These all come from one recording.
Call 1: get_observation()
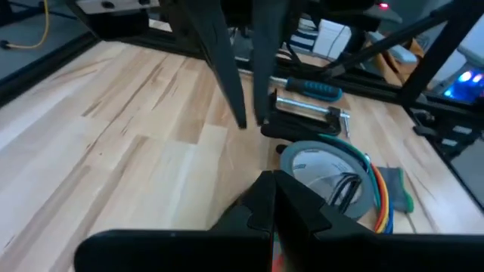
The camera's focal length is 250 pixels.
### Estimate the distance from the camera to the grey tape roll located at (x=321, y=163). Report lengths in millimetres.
about 278mm

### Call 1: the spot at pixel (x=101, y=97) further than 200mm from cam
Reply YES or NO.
YES

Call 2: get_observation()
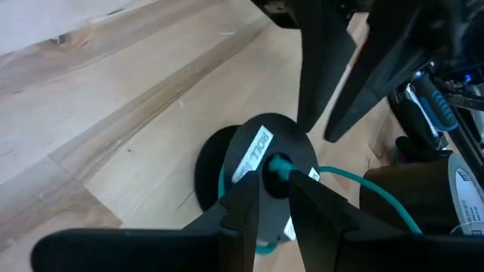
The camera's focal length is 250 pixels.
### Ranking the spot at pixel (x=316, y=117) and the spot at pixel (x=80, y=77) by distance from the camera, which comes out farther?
the spot at pixel (x=316, y=117)

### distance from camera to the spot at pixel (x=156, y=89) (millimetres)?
about 142mm

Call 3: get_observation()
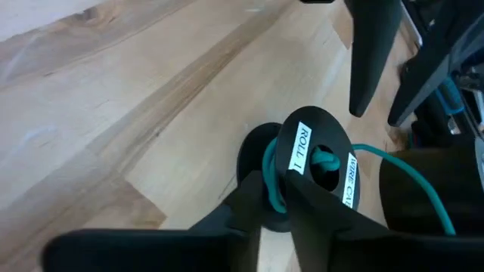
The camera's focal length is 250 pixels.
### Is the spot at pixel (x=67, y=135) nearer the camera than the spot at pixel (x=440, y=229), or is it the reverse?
the spot at pixel (x=67, y=135)

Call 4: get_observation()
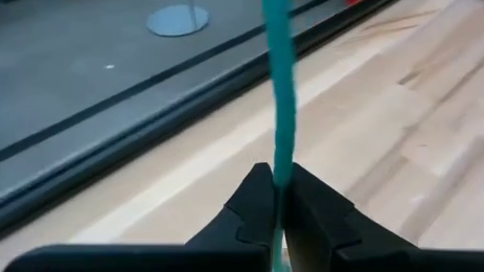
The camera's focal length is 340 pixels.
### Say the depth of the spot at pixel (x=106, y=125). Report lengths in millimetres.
about 1468mm

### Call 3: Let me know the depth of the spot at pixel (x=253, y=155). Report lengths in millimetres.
about 140mm

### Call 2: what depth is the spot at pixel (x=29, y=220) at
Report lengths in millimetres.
about 93mm

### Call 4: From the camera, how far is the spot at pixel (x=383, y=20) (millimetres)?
about 443mm

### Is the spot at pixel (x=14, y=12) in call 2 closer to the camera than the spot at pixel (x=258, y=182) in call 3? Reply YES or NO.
NO

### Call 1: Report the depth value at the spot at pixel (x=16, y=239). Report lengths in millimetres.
about 223mm

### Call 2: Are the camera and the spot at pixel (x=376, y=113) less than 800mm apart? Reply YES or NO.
YES

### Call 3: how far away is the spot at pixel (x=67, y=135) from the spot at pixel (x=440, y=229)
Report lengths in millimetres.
about 263mm

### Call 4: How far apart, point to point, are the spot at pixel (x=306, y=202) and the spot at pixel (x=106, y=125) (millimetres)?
about 1521mm

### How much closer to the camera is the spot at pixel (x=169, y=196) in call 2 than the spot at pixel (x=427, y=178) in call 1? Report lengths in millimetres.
282mm

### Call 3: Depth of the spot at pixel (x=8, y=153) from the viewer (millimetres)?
about 79mm

